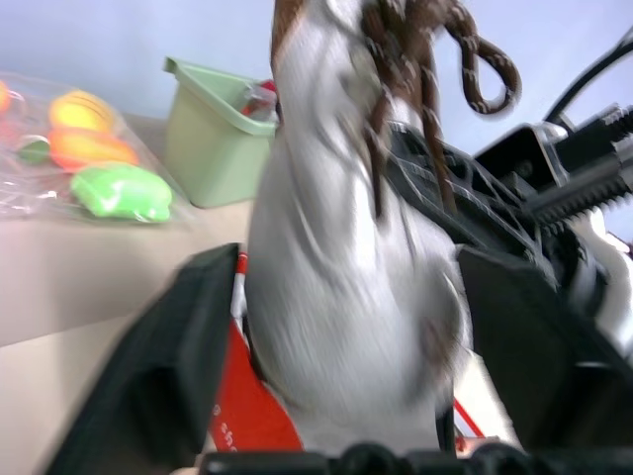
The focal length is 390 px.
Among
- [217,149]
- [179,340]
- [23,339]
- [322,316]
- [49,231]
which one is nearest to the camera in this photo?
[179,340]

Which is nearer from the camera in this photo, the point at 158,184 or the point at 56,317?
the point at 56,317

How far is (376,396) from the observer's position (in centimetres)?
9.0

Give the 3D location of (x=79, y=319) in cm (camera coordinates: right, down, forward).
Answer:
(-18.3, 6.3, 30.4)

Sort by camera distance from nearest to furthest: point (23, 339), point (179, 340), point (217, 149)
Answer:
point (179, 340), point (23, 339), point (217, 149)

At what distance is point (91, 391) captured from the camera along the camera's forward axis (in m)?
0.06

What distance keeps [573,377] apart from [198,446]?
0.218ft

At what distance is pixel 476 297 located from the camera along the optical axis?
0.09 metres

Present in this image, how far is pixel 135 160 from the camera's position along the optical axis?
0.48 metres

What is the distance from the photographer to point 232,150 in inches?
18.64

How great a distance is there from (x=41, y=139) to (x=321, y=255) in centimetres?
46.8

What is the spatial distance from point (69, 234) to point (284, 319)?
356 mm

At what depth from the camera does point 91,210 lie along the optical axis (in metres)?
0.39

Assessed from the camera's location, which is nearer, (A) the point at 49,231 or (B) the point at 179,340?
(B) the point at 179,340

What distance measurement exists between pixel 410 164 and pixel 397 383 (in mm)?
54

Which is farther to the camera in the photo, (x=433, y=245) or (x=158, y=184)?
(x=158, y=184)

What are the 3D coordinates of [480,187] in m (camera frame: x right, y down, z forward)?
(0.048, -0.015, 0.114)

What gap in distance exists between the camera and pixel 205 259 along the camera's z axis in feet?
0.27

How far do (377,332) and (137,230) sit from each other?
39.4 centimetres

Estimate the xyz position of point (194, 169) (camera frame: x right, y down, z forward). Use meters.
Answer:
(-0.153, -0.088, 0.499)

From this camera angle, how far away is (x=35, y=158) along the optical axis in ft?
1.30

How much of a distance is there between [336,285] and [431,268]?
0.085ft

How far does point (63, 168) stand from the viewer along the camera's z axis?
1.334 ft
